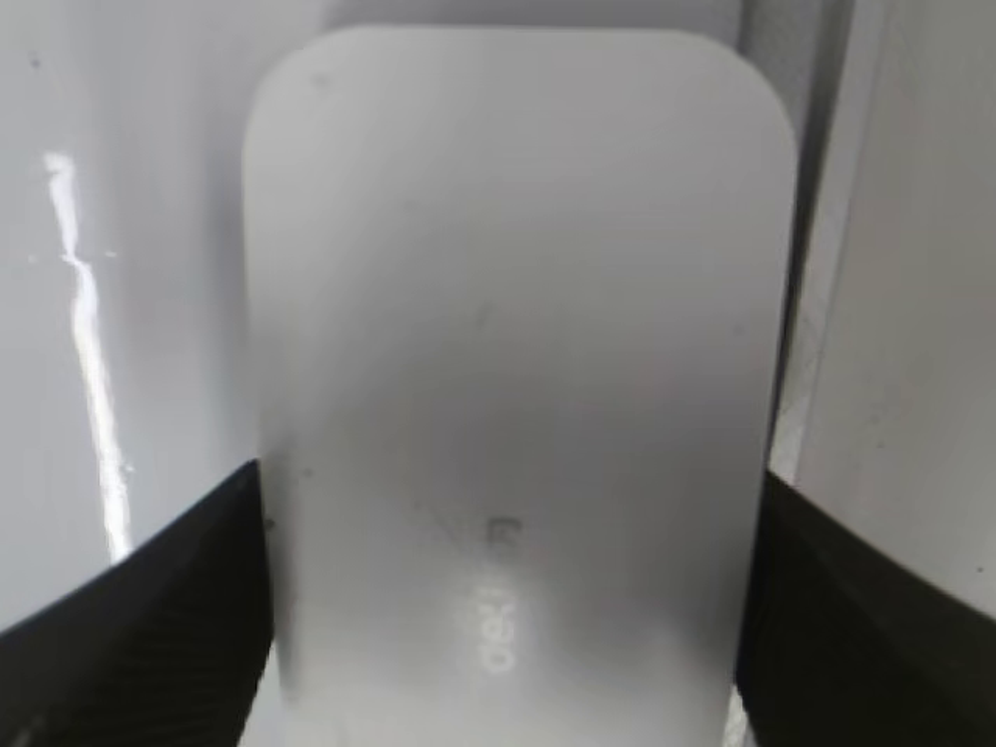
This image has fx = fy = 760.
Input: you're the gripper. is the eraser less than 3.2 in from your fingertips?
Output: Yes
